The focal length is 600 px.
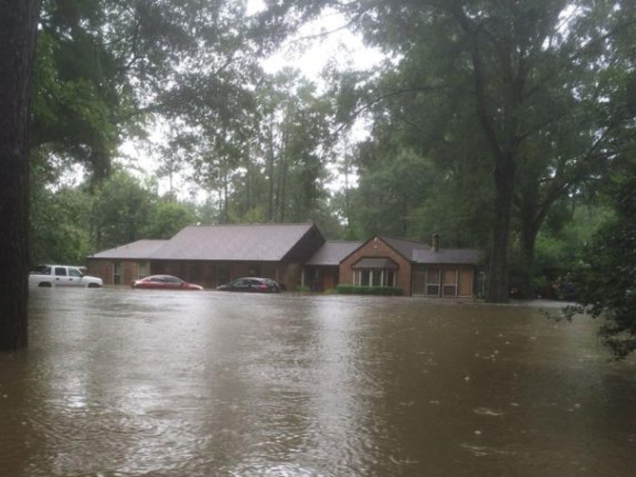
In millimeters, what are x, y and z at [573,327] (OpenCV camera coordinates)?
(6098, 2112, 14255)

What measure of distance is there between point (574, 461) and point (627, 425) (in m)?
1.31

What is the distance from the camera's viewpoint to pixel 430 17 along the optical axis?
25235 mm

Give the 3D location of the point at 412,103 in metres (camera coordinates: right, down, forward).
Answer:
(4.37, -6.24, 27.50)

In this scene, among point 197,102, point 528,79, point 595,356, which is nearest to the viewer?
point 595,356

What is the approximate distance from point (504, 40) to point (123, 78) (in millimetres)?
14553

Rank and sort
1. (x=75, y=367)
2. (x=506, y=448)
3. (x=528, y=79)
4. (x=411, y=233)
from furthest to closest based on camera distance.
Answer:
(x=411, y=233), (x=528, y=79), (x=75, y=367), (x=506, y=448)

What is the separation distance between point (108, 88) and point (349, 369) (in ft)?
47.5

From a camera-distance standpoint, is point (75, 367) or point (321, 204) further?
point (321, 204)

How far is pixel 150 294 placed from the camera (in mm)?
28783

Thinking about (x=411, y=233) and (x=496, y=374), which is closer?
(x=496, y=374)

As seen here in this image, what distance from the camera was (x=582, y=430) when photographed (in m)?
4.43

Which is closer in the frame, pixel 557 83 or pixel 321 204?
pixel 557 83

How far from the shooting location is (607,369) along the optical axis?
24.7 ft

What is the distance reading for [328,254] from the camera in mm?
50886

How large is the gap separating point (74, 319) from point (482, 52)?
20.0m

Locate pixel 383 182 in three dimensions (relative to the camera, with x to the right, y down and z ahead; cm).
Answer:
(626, -539, 5719)

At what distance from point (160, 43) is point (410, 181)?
125 feet

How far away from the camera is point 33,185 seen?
91.5ft

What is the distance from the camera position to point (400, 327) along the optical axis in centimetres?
1292

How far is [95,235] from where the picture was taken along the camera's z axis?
210 ft

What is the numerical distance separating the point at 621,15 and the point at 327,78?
12.2 meters

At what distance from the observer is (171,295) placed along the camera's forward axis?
28.4 meters
